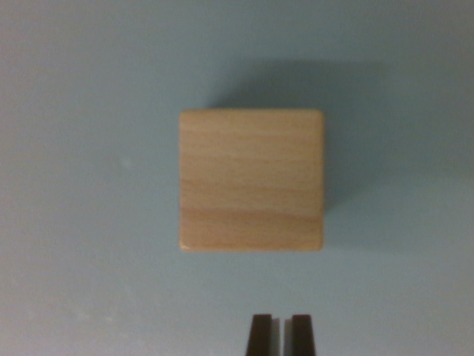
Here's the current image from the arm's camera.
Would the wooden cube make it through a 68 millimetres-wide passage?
yes
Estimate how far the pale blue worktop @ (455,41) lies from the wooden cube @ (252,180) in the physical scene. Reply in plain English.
The straight-line distance between the wooden cube and the pale blue worktop is 99 millimetres.
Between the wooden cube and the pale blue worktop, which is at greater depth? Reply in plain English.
Out of the wooden cube and the pale blue worktop, the one further from the camera is the pale blue worktop.
